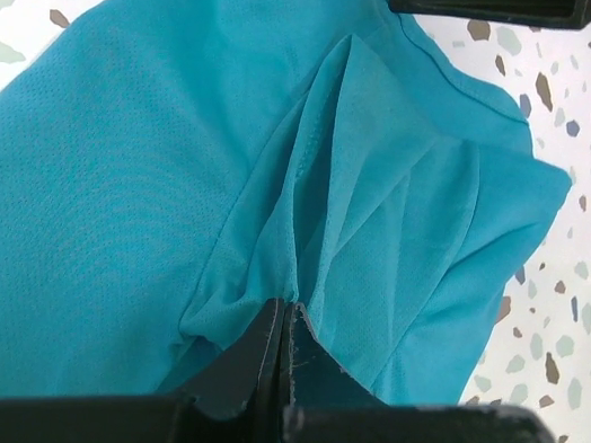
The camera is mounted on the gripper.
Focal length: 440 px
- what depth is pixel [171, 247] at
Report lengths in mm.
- It's about 164 millimeters away.
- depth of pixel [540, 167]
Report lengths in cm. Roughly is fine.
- 25 centimeters from the camera.
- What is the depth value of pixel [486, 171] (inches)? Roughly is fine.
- 9 inches or so.
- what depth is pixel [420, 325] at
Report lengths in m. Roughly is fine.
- 0.20 meters from the camera.
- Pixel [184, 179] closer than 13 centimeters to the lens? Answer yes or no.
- No
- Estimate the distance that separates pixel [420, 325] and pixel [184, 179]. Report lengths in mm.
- I get 123 millimeters.
